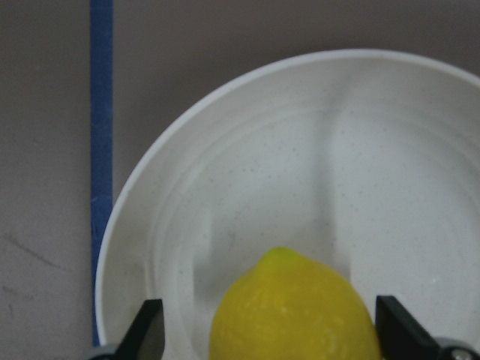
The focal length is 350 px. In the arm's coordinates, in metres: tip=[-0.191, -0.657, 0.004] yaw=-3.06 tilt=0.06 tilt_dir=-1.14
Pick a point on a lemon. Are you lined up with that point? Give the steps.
Lemon: at (296, 310)
Going straight down, the gripper lands at: (267, 304)
Gap right in the image ~ 0.007 m
Gap up in the image ~ 0.017 m
Image right, in the arm's axes = (cos(yaw), sin(yaw)) = (cos(-3.06), sin(-3.06)) = (-0.997, -0.082)
Image up, in the arm's axes = (-sin(yaw), cos(yaw)) = (0.082, -0.997)
Move = gap right * image right + gap up * image up = 0.007 * (-0.997, -0.082) + 0.017 * (0.082, -0.997) = (-0.006, -0.018) m
Goal = tip + move = (-0.191, -0.657) + (-0.006, -0.018) = (-0.197, -0.675) m
Distance to move = sqrt((-0.006)**2 + (-0.018)**2) = 0.019 m
Lined up (within 0.02 m)? 0.019 < 0.02, so yes
